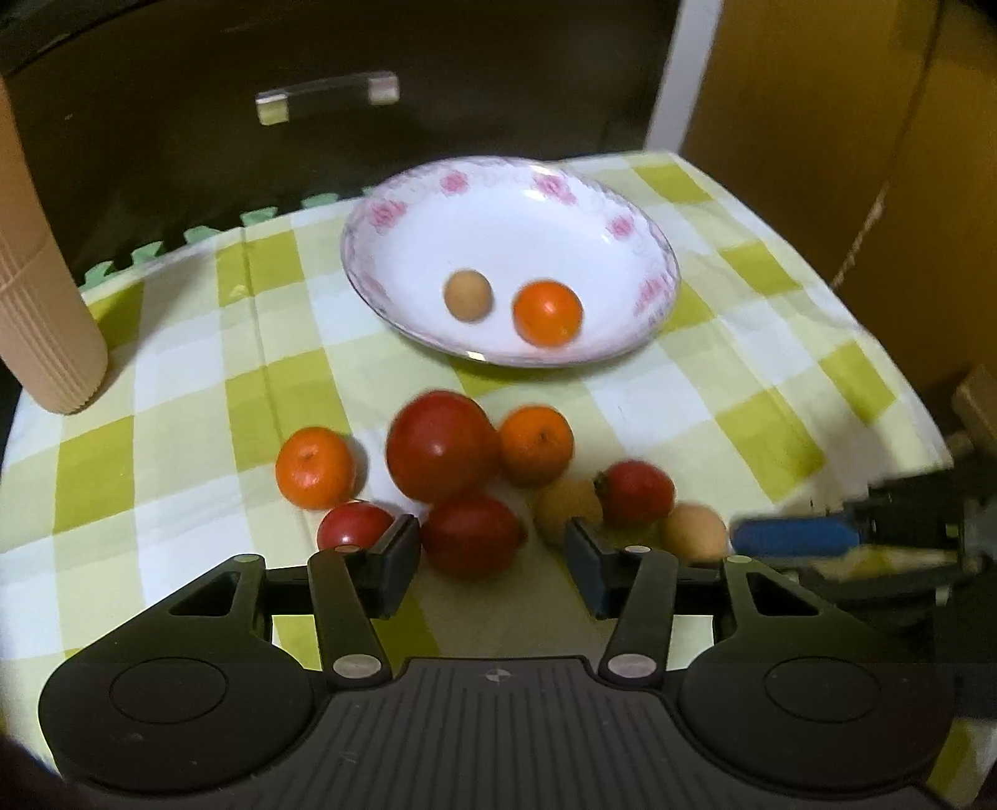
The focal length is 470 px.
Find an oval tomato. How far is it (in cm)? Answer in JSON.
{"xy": [471, 533], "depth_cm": 14.9}
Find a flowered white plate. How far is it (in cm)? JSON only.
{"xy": [511, 206], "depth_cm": 28.6}
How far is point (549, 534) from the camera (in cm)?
17.2
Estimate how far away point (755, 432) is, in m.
0.22
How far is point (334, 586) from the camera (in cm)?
8.2
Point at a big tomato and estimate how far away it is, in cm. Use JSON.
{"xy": [443, 446], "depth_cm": 16.1}
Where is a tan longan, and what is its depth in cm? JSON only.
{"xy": [695, 533], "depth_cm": 16.7}
